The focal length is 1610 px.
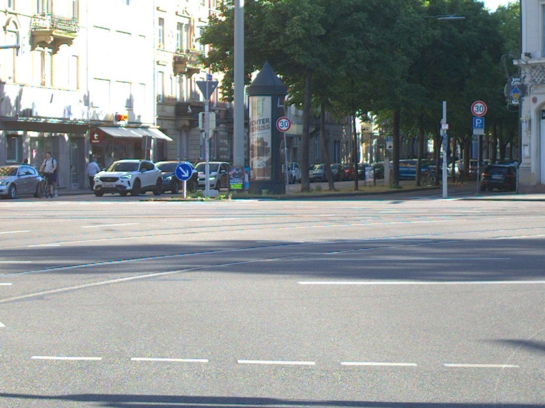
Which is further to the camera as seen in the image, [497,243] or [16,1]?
[16,1]

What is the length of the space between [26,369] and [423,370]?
264 cm

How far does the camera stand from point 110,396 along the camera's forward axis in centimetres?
942

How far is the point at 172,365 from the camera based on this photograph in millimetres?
10736

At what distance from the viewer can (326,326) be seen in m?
13.1

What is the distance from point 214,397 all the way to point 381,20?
60619 mm

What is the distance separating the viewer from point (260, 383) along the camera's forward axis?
32.8ft

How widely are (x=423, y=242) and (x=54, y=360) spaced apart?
13.4 meters

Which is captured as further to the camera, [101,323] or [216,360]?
[101,323]

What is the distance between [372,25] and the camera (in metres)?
68.7

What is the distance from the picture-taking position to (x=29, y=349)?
447 inches

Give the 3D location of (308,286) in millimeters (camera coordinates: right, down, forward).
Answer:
(376, 851, 16668)

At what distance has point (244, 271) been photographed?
1833 centimetres

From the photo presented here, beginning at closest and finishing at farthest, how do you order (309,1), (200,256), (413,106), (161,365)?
(161,365) < (200,256) < (309,1) < (413,106)

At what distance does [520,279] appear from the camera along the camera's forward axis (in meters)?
18.0

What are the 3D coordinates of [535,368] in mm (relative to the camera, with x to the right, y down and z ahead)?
(1800, 1118, 11051)

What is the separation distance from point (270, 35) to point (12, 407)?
206 feet

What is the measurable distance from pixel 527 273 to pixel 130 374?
9202mm

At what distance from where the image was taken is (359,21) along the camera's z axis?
68.5 m

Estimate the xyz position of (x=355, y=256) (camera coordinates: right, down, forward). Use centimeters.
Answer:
(107, 67, 2070)

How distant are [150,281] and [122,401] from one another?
766 cm

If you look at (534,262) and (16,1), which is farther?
(16,1)

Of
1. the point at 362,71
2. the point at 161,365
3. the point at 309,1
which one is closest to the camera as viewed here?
the point at 161,365
